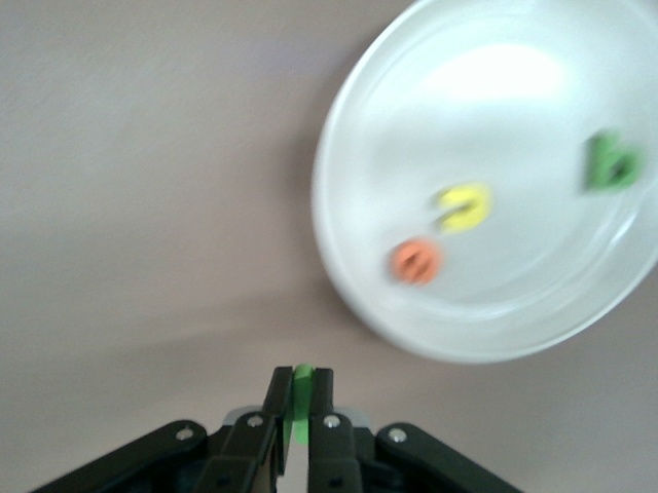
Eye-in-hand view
**Question:** depth from camera for the thin green bar @ <303, 383>
Roughly is fine. Use a full sentence.
**Answer:** The depth of the thin green bar @ <303, 383> is 15 cm.

**Question:** depth from camera for the beige plate @ <514, 103>
Roughly is fine. Use a full sentence.
**Answer:** The depth of the beige plate @ <514, 103> is 21 cm.

**Question:** depth from camera for the spot at pixel <487, 303>
Roughly is fine. Use a full sentence.
**Answer:** The depth of the spot at pixel <487, 303> is 24 cm.

